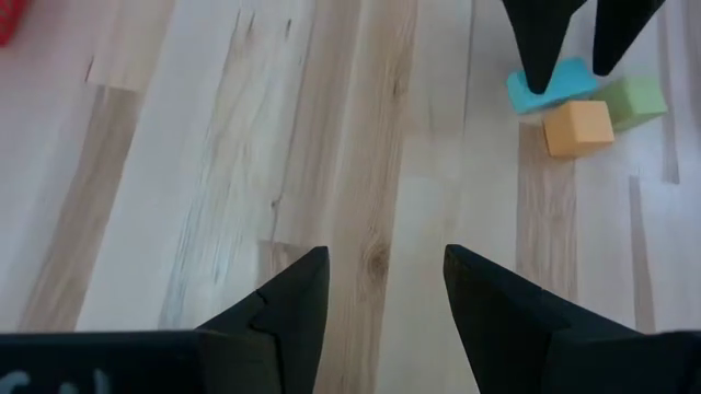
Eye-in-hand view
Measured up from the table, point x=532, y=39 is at 4.7 cm.
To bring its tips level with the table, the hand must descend 12.0 cm.
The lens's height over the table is 22.9 cm.
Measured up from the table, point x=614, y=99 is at 2.1 cm.
